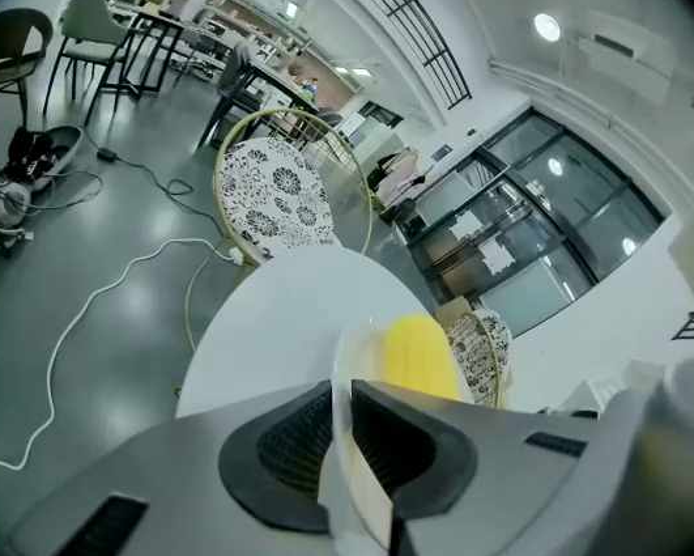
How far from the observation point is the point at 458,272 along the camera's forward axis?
3550 millimetres

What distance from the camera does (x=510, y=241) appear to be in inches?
118.10

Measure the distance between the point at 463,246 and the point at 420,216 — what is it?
1.219m

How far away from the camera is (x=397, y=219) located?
435.1 centimetres

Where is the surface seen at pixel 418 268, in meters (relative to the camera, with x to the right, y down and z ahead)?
(1.526, -0.200, 4.079)

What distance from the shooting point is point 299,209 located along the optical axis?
60.1cm

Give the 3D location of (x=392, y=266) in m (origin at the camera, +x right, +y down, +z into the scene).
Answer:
(0.711, -0.185, 3.038)

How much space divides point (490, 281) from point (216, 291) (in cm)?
393.8

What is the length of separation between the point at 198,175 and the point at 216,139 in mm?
635

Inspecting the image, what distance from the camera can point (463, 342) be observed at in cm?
71.4

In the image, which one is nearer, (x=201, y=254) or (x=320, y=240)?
(x=320, y=240)

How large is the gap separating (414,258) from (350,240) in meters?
2.234

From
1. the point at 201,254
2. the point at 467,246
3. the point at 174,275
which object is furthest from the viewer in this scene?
the point at 467,246

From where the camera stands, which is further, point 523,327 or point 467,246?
point 467,246

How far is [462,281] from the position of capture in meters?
3.470

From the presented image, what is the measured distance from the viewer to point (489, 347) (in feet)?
1.918

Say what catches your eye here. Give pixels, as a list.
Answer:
- corn (418, 355)

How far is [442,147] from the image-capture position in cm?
377.9
